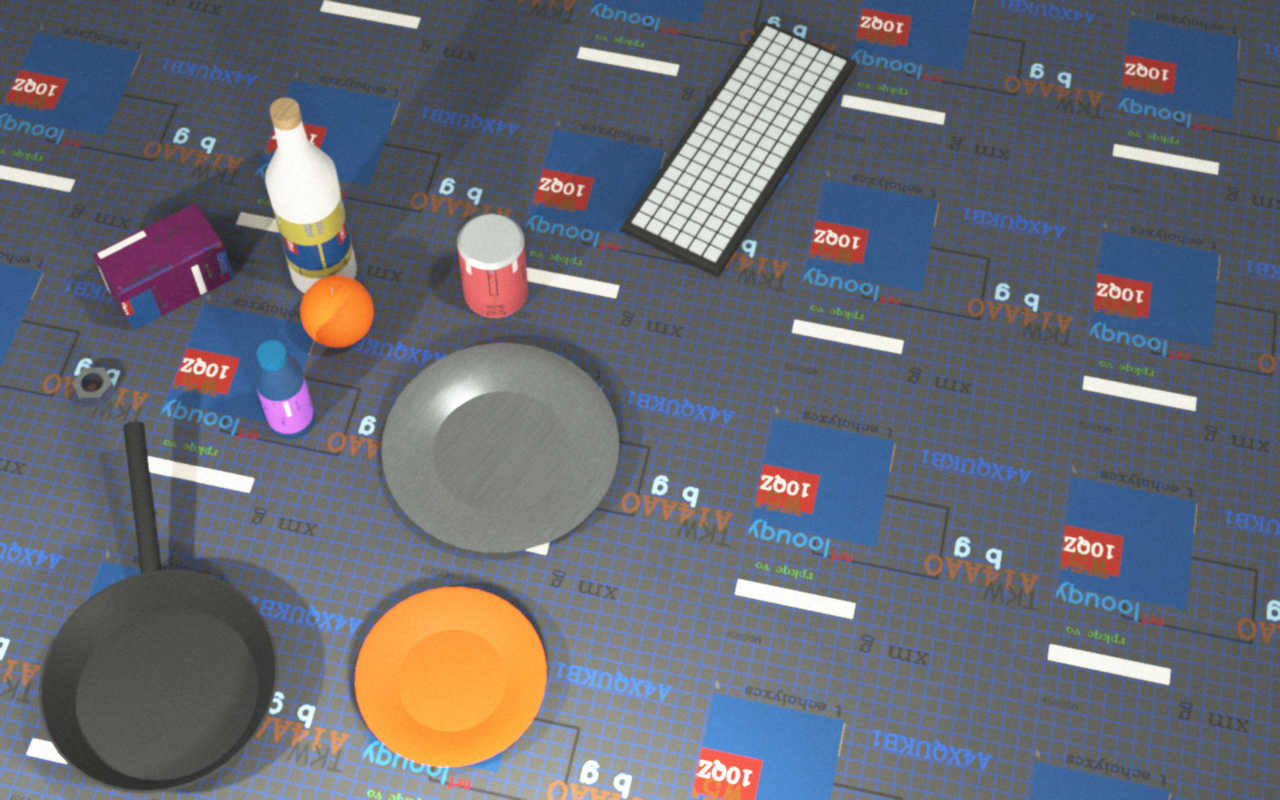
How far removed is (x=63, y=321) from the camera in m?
2.208

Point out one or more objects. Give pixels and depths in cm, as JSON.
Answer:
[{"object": "pan", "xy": [157, 668], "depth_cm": 200.0}, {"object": "nut", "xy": [90, 378], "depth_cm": 216.0}]

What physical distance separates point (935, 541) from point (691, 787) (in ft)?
1.253

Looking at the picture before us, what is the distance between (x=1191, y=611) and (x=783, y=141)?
2.388 feet

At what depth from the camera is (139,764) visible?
1.949 metres

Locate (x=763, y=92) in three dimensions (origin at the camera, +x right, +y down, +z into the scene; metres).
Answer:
(0.151, -0.375, 2.360)

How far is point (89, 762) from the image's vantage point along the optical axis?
1.932m

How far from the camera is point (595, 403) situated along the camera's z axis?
2.144m

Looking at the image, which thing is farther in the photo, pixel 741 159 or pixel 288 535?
pixel 741 159

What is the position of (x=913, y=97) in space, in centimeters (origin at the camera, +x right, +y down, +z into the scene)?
(33.6, -37.2, 237.6)

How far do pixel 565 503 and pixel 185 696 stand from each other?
44.4 cm

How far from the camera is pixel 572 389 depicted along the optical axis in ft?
7.072

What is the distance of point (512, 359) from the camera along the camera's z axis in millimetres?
2173

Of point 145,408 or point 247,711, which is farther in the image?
point 145,408

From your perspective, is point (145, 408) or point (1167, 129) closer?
point (145, 408)

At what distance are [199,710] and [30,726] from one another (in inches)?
6.77

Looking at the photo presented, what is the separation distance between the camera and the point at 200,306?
222.0 cm

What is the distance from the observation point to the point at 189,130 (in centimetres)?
234.2
